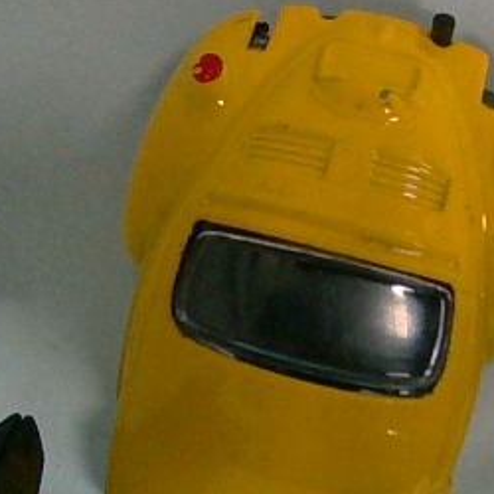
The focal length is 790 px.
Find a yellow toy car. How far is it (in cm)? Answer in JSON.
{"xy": [305, 364], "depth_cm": 7.5}
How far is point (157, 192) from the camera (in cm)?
8.5
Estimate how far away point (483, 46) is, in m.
0.089
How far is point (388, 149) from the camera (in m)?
0.075
